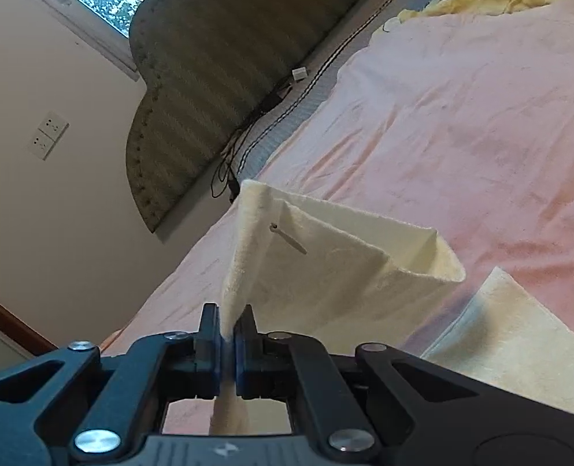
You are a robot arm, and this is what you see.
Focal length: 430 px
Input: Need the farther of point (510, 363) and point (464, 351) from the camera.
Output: point (464, 351)
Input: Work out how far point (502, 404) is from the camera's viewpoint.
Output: about 2.6 inches
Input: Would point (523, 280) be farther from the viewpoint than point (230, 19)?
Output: no
